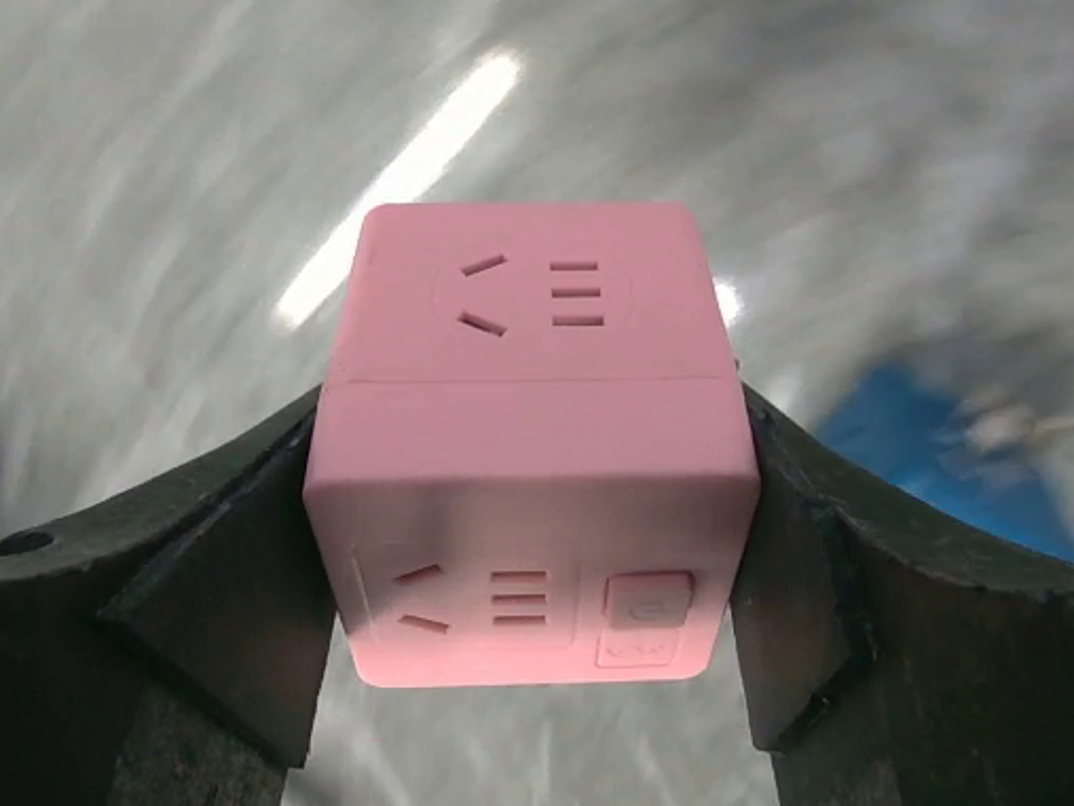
the pink cube plug at pixel x=533, y=487 aperture needed (centimetres) = 5.7
the pink cube plug at pixel x=533, y=487 distance from lens (centimetres) = 10.4
